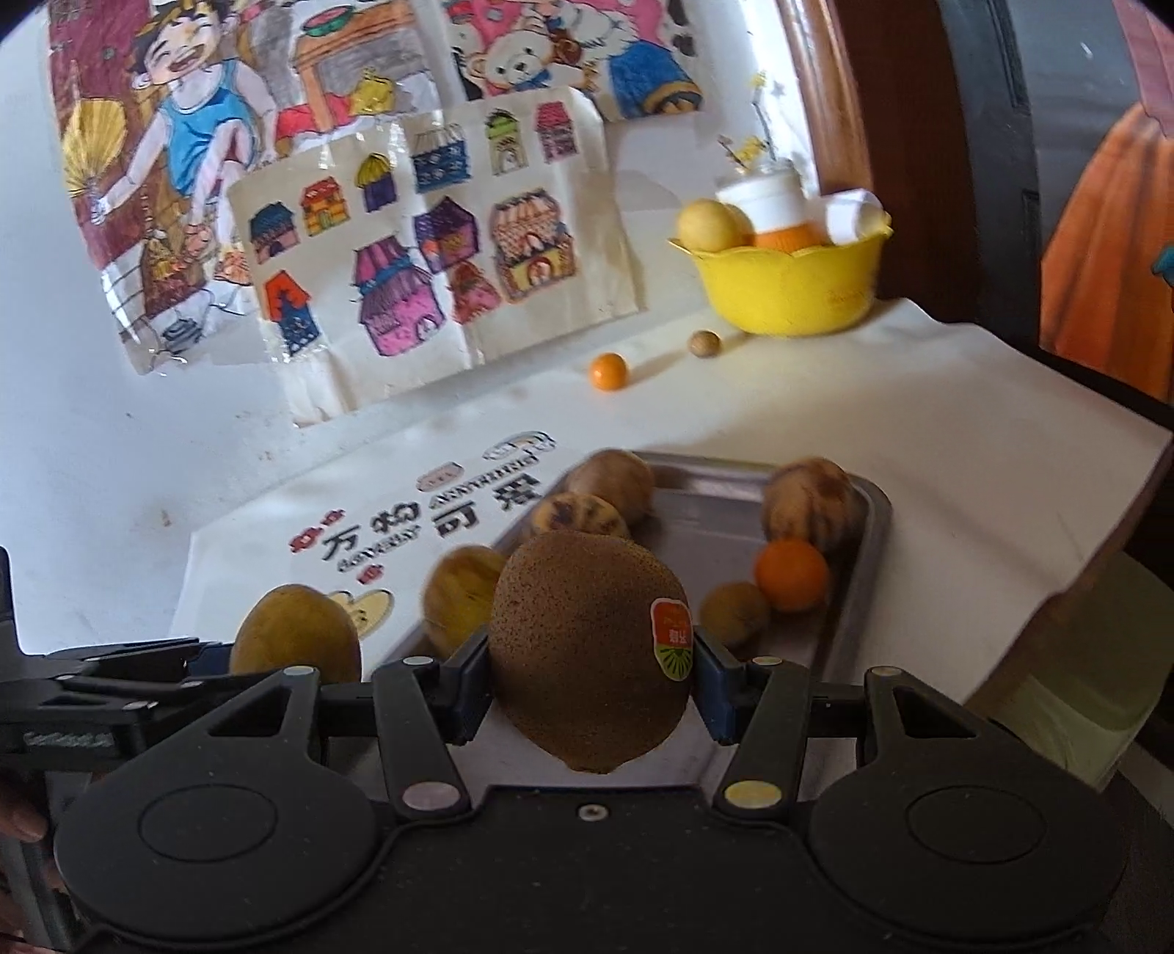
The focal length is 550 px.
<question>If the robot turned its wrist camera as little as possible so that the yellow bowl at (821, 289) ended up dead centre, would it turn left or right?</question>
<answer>Right</answer>
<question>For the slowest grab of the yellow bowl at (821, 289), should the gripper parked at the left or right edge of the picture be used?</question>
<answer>Left</answer>
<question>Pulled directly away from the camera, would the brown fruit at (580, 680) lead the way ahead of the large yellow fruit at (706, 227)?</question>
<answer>No</answer>
